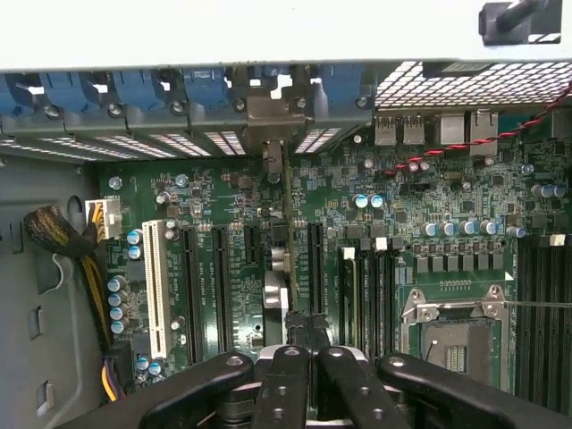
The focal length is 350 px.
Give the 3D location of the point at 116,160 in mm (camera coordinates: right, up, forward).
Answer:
(-104, 36, 216)

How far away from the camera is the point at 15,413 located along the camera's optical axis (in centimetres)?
15.4

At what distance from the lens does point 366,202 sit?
0.731ft

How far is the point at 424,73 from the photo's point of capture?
10.3 cm

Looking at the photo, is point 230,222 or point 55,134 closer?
point 55,134

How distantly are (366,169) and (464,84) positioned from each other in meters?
0.08

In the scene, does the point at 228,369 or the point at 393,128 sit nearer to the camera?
the point at 228,369

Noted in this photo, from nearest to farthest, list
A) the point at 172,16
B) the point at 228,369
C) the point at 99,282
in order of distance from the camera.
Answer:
the point at 172,16
the point at 228,369
the point at 99,282

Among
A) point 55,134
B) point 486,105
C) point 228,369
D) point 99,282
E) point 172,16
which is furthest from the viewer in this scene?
point 99,282

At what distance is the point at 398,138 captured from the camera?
219 mm

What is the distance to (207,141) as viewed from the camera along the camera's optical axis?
0.15m

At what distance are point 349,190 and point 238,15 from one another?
166 millimetres

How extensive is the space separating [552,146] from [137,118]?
26.1 centimetres

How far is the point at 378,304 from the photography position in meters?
0.23

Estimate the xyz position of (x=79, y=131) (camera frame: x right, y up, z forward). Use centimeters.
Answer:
(-7.0, 3.0, 11.8)

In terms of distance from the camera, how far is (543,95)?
7.08 inches

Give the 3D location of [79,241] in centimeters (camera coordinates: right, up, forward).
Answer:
(-9.8, -1.1, 16.6)

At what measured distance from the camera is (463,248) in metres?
0.24

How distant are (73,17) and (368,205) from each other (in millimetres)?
190

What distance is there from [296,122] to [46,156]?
5.17 inches

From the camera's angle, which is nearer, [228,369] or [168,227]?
[228,369]

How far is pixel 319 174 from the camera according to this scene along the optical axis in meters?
0.23
